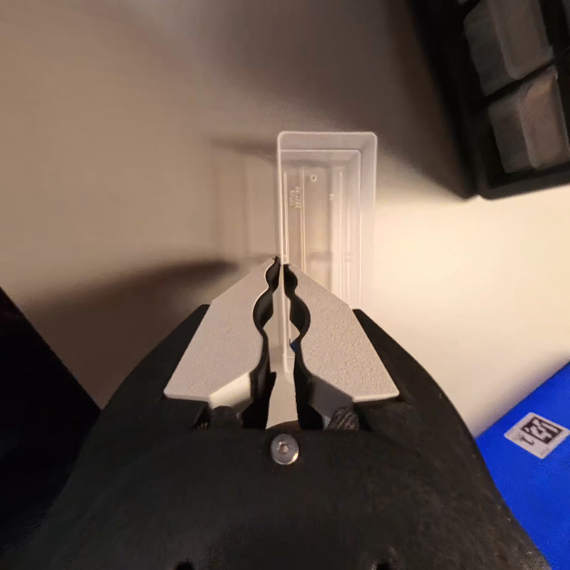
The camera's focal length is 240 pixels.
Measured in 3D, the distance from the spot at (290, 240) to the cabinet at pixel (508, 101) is 17.5 cm.
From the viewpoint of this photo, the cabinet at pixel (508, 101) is 16.3 cm away.
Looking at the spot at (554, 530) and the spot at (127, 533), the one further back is the spot at (554, 530).
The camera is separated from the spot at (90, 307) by 15.1 cm.
